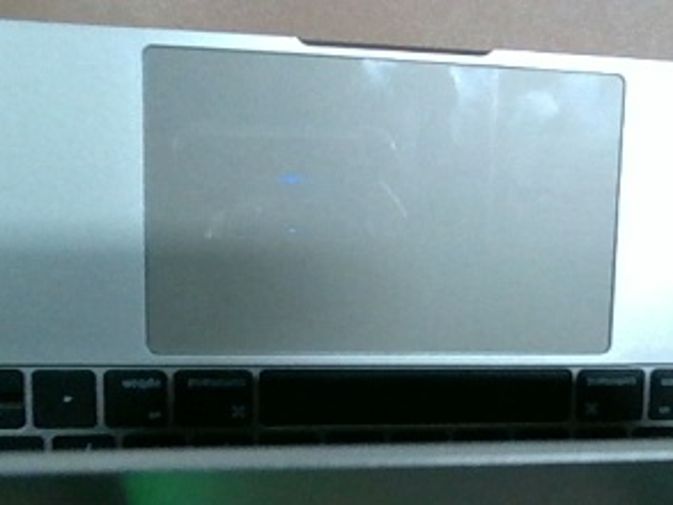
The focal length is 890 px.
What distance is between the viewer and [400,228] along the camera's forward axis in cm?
25.6

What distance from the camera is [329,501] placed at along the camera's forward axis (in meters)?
0.120

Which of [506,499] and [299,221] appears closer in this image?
[506,499]

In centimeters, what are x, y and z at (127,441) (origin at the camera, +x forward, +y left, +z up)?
(25.7, 5.7, -5.3)

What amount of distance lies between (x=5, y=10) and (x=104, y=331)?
0.292ft

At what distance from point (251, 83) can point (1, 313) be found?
91mm

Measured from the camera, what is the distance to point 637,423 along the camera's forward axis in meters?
0.263

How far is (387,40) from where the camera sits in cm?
25.8

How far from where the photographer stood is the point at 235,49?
25.0 cm

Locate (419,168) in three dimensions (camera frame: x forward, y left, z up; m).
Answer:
(0.254, -0.024, 0.024)

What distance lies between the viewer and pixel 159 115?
0.250 meters

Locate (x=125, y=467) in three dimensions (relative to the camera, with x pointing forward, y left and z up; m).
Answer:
(0.111, 0.025, -0.026)

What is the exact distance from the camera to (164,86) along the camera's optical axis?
0.820 feet

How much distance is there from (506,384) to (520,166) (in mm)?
65

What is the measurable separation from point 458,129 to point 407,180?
0.020 meters

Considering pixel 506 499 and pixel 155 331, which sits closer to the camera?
pixel 506 499

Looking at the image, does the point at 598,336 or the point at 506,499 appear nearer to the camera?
the point at 506,499

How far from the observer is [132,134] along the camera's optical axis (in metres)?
0.251

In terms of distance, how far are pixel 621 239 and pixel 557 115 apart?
4.2 cm

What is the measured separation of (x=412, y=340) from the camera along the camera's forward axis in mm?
258

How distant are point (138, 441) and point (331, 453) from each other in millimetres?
157
